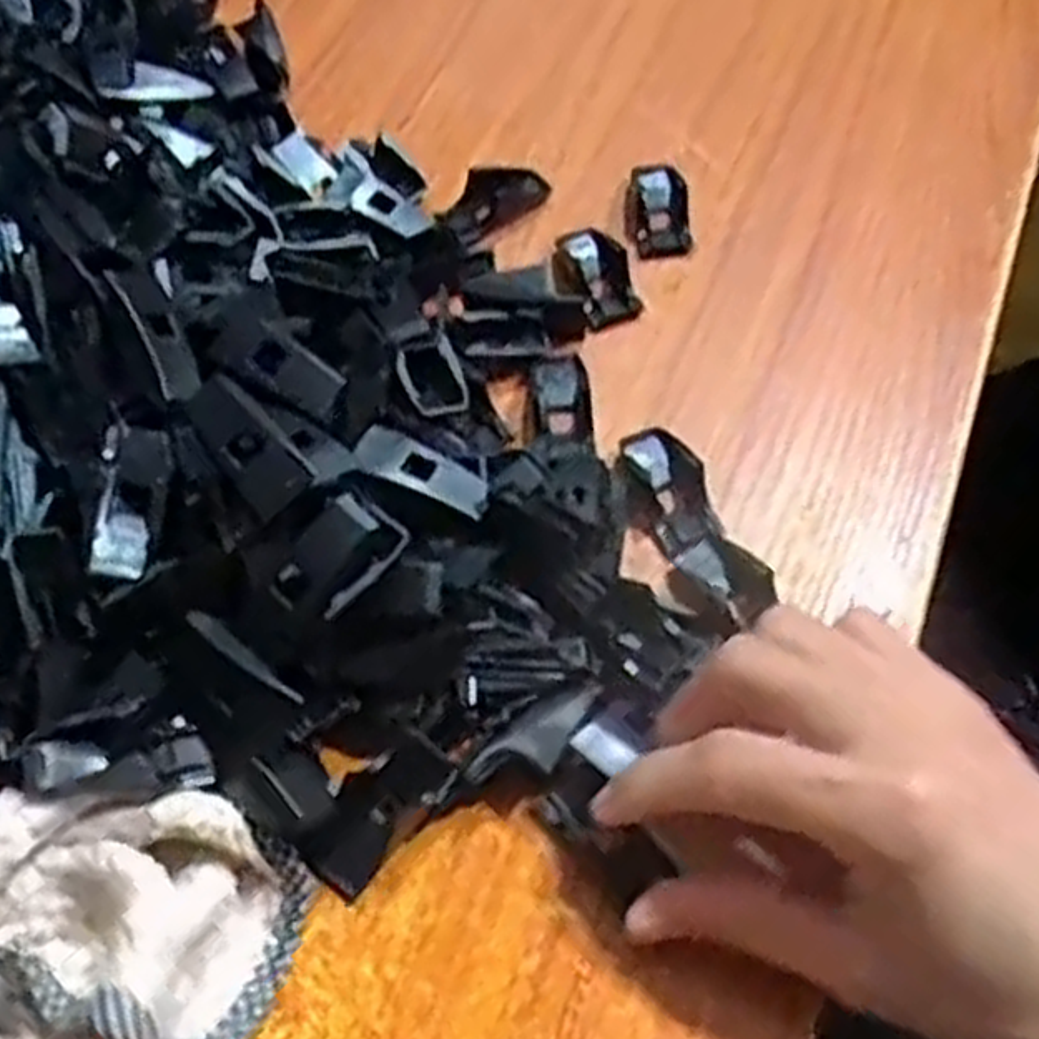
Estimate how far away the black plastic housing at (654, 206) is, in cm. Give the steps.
Edge pixels: (658, 164), (658, 259)
Real span: about 3.3 cm
Span in the image = 259 - 164 = 95 px
Focal length: about 1250 px
Distance from the camera = focal length * real span / span in the image = 1250 * 3.3 / 95 = 43.4 cm
